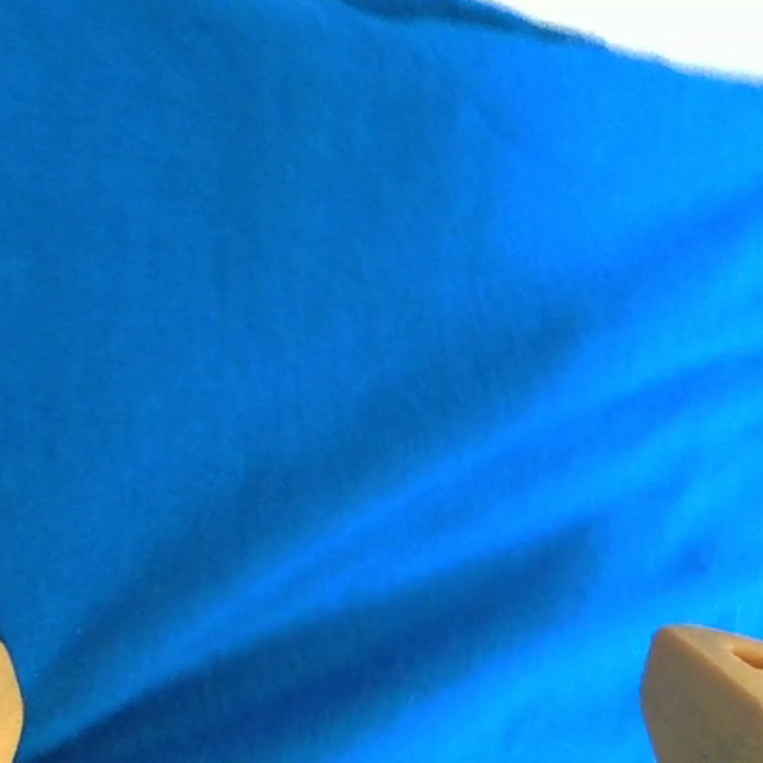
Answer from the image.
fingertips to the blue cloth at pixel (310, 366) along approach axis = 3.8 centimeters
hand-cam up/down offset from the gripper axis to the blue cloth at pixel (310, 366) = 2.5 centimeters up
